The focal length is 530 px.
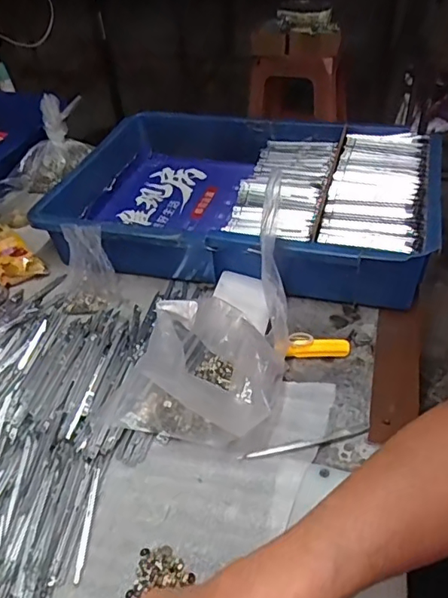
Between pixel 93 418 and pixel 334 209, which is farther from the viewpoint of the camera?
pixel 334 209

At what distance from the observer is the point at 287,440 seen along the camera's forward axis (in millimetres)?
426

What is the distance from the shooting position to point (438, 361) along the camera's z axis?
1.270 meters

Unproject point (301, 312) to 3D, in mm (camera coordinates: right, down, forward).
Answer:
(80, 14, 538)

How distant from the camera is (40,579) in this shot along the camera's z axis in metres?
0.359

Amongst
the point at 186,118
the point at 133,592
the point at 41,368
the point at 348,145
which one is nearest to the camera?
the point at 133,592

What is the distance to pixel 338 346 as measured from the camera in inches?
18.99

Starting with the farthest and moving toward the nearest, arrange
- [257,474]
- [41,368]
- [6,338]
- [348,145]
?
[348,145], [6,338], [41,368], [257,474]

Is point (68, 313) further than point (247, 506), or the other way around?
point (68, 313)

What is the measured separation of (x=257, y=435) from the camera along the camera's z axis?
1.401 ft

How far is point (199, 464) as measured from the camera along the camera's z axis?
1.361ft

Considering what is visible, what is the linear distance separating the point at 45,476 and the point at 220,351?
0.169 meters

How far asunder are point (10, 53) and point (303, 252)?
1952mm

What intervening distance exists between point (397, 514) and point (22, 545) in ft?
0.820

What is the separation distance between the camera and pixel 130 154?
29.12 inches

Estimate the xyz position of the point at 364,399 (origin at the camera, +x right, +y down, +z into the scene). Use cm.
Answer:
(12.0, 8.5, 45.2)

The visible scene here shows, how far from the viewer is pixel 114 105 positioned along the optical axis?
1.886 meters

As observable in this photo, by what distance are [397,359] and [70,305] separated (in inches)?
13.09

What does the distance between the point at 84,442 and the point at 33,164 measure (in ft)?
1.477

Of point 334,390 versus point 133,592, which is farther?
point 334,390

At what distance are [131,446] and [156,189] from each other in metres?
0.394

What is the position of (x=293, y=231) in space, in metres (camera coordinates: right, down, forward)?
(0.074, -0.072, 0.555)

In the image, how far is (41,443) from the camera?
0.417 metres
